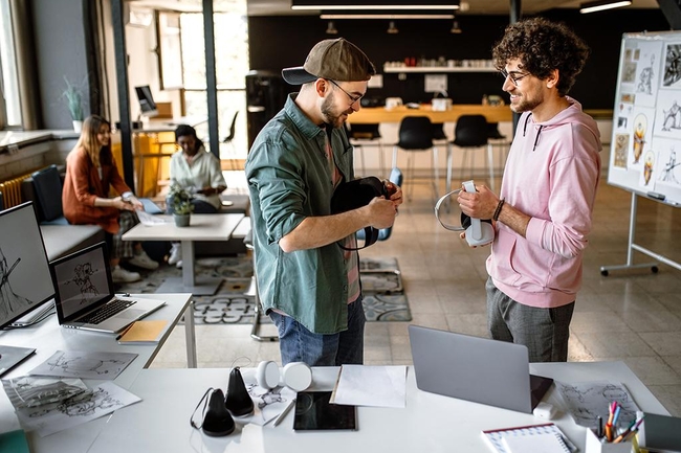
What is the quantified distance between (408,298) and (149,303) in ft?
9.15

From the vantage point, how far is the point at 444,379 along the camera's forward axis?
2082 mm

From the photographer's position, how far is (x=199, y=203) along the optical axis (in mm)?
6223

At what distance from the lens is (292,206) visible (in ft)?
7.00

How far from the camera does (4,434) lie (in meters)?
1.94

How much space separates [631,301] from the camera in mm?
5312

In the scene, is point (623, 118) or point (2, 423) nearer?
point (2, 423)

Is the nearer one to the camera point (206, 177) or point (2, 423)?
point (2, 423)

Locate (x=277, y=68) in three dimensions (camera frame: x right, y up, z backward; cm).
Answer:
(-111, 277, -1220)

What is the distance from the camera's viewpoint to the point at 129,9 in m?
9.45

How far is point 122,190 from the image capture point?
19.8 ft

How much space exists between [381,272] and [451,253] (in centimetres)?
98

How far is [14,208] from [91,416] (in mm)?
932

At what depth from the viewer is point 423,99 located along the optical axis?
12.1 m

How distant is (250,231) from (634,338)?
2743 mm

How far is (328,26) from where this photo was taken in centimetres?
1184

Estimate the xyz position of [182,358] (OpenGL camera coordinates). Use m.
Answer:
(-0.98, -0.82, -4.32)

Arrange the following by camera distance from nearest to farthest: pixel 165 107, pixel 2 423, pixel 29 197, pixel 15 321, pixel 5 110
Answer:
pixel 2 423
pixel 15 321
pixel 29 197
pixel 5 110
pixel 165 107

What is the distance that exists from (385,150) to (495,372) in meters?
9.26

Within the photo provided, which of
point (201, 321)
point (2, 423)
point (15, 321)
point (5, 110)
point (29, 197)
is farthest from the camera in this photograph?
point (5, 110)

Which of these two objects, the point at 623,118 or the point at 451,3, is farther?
the point at 451,3

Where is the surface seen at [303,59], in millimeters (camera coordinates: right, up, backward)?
(-646, 2910, -12109)

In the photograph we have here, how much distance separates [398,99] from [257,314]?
6789 mm
